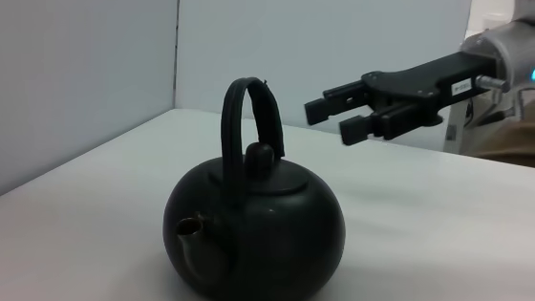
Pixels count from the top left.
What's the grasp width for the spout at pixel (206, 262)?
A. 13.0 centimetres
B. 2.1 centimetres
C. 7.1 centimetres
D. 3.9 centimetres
B
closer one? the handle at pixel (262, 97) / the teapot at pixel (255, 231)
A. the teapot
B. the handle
A
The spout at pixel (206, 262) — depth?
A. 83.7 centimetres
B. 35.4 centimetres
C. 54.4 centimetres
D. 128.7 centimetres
B
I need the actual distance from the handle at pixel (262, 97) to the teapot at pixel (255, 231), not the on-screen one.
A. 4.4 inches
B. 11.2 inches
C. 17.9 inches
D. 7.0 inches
A
